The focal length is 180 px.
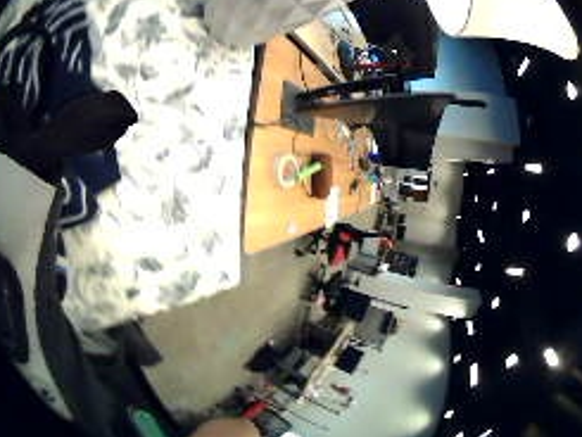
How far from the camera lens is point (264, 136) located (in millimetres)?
496

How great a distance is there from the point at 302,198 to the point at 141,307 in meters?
0.650

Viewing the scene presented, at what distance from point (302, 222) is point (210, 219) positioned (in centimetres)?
48.3

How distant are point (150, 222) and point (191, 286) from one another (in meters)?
0.184

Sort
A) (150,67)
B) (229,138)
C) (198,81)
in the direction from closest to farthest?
(150,67) < (198,81) < (229,138)

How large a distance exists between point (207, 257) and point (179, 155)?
23.9cm

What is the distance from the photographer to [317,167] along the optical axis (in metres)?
0.706

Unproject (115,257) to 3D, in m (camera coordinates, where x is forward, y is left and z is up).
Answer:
(0.230, 0.296, -0.082)

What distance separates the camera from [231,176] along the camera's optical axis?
0.403 m

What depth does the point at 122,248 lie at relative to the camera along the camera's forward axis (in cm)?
23.9

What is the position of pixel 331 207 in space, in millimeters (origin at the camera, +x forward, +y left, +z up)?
(1033, -229, 57)

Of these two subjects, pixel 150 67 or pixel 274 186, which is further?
pixel 274 186

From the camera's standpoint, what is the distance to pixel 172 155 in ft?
0.893

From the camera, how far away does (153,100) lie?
0.679 feet

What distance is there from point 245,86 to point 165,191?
0.977ft

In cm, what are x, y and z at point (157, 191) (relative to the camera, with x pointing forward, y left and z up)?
(27.1, 23.3, 4.1)

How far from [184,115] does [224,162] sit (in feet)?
0.445

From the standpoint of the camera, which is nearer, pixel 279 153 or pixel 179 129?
pixel 179 129

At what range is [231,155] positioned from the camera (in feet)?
1.259

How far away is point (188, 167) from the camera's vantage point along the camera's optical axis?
0.307 meters

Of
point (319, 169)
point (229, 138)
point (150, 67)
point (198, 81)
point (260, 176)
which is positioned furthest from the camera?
point (319, 169)

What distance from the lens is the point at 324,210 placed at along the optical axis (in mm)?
991

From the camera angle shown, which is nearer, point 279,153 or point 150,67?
point 150,67
